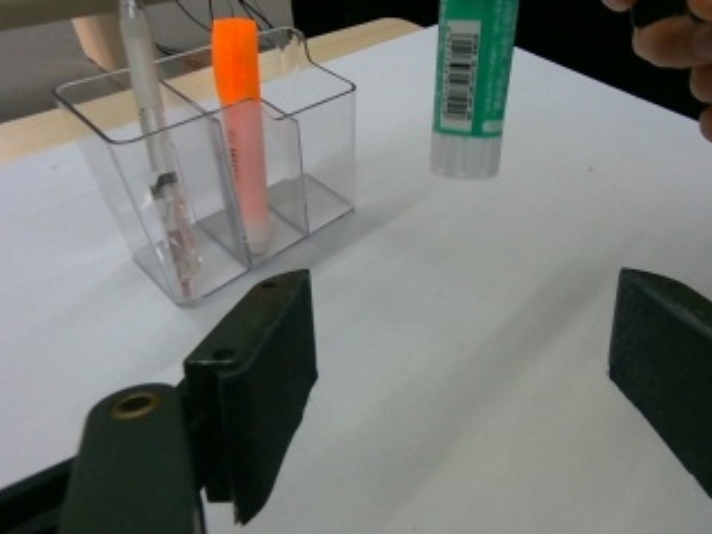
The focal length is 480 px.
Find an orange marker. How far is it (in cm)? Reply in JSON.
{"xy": [232, 30], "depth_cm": 24.0}
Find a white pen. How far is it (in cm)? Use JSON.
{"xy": [134, 30], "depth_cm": 21.7}
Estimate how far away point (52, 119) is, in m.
0.409
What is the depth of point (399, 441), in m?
0.216
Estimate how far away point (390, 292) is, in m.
0.278
